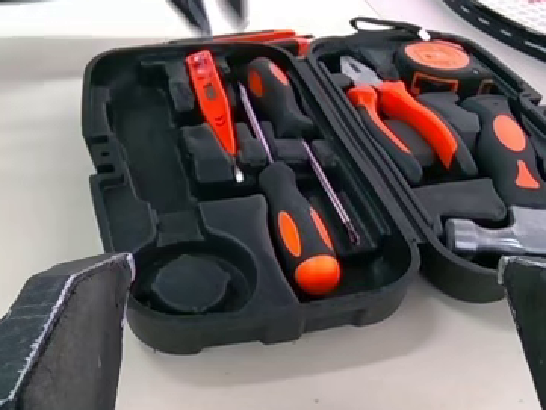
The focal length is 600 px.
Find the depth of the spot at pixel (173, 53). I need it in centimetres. 41.7 centimetres
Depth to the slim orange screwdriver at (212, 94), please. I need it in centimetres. 37.6 centimetres
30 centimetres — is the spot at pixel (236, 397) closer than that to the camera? Yep
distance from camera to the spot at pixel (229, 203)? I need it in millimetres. 302 millimetres
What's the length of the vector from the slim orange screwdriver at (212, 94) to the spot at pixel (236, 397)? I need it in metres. 0.201 metres
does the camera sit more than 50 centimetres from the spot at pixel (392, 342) Nope
